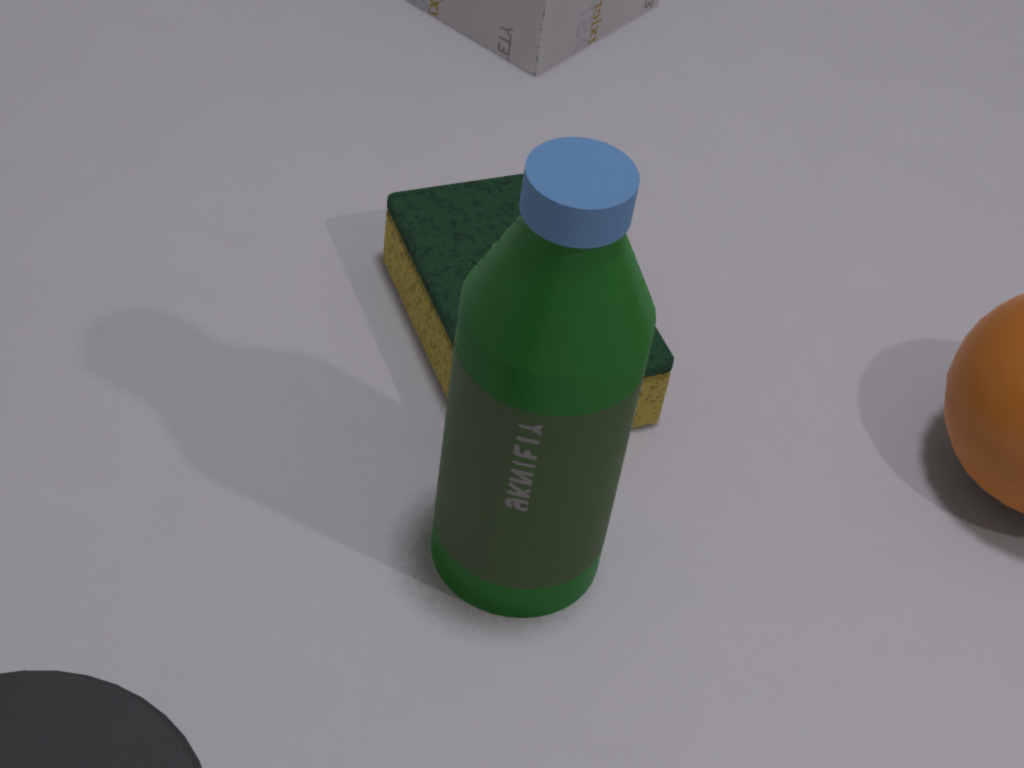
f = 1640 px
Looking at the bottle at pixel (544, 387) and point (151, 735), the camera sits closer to point (151, 735).
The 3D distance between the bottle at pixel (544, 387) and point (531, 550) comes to 69 millimetres.
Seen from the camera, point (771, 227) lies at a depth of 665 millimetres.
